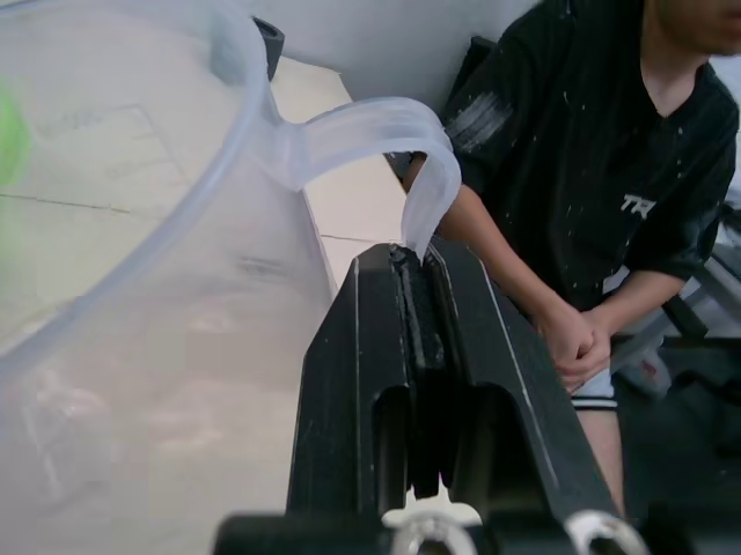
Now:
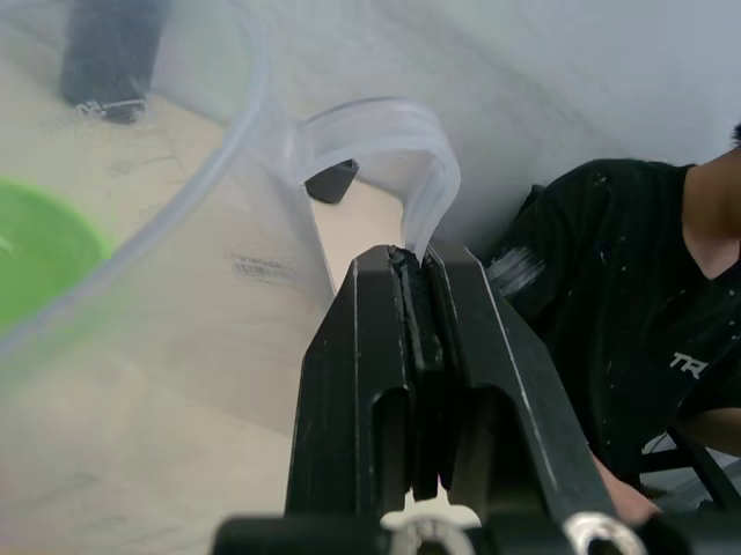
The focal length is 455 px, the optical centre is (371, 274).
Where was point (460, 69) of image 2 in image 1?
out of view
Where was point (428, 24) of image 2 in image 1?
out of view
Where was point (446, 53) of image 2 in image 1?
out of view
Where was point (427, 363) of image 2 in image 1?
on the gripper
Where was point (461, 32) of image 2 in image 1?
out of view
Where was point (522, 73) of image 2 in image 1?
out of view
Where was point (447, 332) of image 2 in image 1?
on the gripper
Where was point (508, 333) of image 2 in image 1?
on the gripper
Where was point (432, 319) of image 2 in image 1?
on the gripper
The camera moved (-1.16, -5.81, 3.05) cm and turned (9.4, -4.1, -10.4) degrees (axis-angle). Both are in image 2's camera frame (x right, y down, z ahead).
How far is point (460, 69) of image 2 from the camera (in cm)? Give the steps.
Match in image 1: out of view, so can't triangulate
Depth by eye ≈ 64.9 cm
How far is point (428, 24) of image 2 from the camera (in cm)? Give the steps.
Match in image 1: out of view, so can't triangulate
Depth by eye ≈ 59.4 cm
